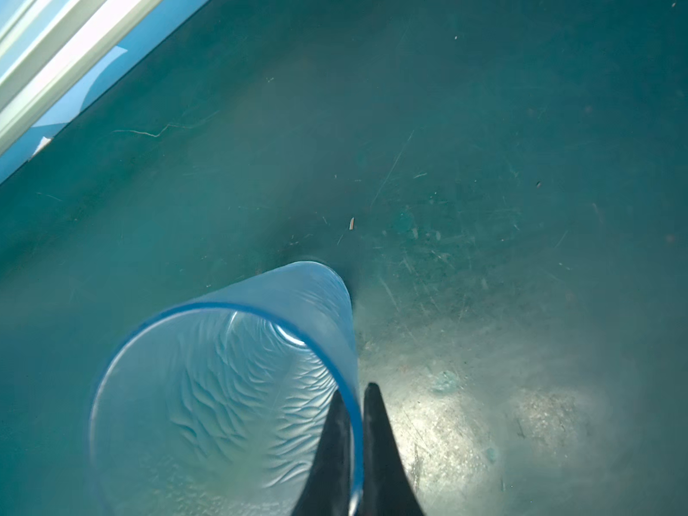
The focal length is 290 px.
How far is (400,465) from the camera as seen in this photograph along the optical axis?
67 millimetres

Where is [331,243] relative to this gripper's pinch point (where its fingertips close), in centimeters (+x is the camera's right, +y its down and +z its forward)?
(-1.0, -5.7, 12.1)

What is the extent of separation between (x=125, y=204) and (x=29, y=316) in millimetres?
187

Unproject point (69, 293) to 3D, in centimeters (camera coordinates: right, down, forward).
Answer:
(-28.4, 3.4, 30.0)

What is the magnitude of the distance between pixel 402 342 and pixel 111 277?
0.28m

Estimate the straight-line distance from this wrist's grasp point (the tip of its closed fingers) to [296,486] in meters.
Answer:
0.03

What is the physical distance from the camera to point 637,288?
0.17 meters

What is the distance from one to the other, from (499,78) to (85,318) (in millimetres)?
413

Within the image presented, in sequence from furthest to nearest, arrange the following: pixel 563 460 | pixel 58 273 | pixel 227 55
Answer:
pixel 58 273 > pixel 227 55 > pixel 563 460

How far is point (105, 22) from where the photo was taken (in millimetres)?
170

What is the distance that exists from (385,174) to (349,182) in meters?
0.03

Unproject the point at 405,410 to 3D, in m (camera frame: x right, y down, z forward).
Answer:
(0.046, 0.105, 0.220)

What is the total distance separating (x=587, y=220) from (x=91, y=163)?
40.4cm

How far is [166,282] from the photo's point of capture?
0.27 m

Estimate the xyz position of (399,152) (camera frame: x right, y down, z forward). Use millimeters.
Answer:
(38, -68, 197)

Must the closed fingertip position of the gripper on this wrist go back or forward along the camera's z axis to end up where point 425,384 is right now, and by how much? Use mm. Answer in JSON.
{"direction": "forward", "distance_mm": 116}

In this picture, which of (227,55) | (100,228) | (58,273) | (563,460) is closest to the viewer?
(563,460)

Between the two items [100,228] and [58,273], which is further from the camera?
[58,273]

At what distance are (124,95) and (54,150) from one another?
10.3cm

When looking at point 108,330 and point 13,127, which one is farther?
point 108,330

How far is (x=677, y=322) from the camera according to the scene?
170 mm

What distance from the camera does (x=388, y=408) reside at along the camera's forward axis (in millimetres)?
223

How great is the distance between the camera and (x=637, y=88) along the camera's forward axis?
0.521 feet

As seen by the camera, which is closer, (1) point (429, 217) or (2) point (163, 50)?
(1) point (429, 217)

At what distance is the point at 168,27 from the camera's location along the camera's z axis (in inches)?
8.85

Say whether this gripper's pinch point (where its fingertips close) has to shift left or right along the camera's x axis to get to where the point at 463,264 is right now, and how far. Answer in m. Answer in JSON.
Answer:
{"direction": "right", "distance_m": 0.080}

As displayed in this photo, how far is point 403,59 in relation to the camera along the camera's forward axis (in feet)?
0.62
